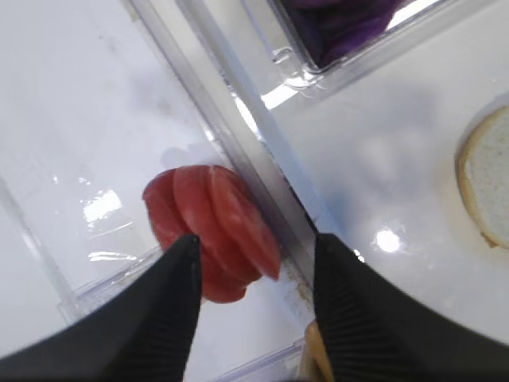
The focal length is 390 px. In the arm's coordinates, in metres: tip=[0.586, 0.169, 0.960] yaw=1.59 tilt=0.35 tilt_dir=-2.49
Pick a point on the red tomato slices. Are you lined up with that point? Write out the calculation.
Red tomato slices: pixel (211, 226)
Where the gripper would land: (298, 199)
Error right in the image ~ -0.041 m
Error up in the image ~ -0.008 m
Image right, in the arm's axes = (cos(yaw), sin(yaw)) = (cos(1.59), sin(1.59)) = (-0.019, 1.000)
Image up, in the arm's axes = (-sin(yaw), cos(yaw)) = (-1.000, -0.019)
Move = error right * image right + error up * image up = -0.041 * (-0.019, 1.000) + (-0.008) * (-1.000, -0.019) = (0.009, -0.041) m
Target = tip + move = (0.586, 0.169) + (0.009, -0.041) = (0.595, 0.128) m
Distance to move = sqrt(0.009**2 + (-0.041)**2) = 0.042 m
Lined up (within 0.02 m)? 0.042 >= 0.02, so no
